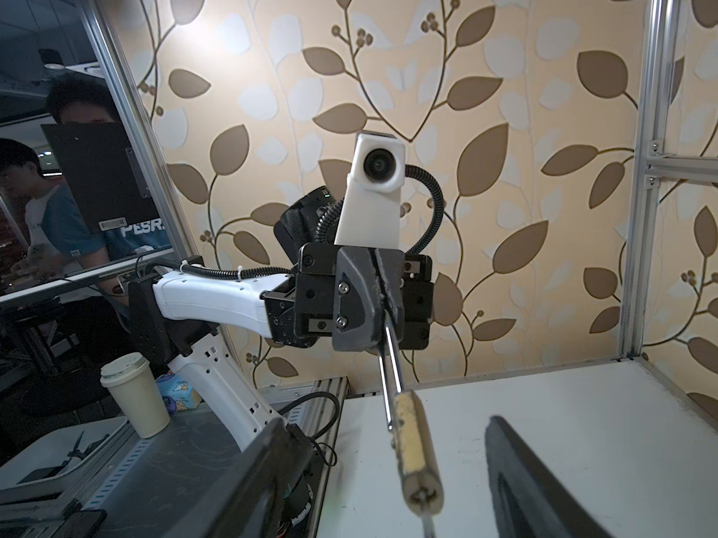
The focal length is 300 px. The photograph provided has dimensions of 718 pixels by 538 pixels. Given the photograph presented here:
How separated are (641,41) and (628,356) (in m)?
0.656

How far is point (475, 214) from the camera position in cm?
65.8

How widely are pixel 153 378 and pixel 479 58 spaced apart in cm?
101.1

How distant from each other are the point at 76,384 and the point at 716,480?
1955mm

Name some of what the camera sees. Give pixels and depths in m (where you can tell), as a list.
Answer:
- keyway (422, 498): 0.065 m
- thin key (427, 525)

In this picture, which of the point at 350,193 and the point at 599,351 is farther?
the point at 599,351

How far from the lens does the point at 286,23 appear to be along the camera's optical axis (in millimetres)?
589

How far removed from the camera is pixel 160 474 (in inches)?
27.76

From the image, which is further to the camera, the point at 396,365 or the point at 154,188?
the point at 154,188

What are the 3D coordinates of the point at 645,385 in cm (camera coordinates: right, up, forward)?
(61.4, -23.5, 59.0)

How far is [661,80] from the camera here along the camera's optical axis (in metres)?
0.508

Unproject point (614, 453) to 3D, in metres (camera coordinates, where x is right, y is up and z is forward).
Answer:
(0.450, -0.304, 0.494)

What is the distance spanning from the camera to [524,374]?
0.721 metres

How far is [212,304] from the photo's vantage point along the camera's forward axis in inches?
15.06

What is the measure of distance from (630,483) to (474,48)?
76.3 centimetres

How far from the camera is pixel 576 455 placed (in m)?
0.508

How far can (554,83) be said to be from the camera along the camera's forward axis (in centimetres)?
55.7
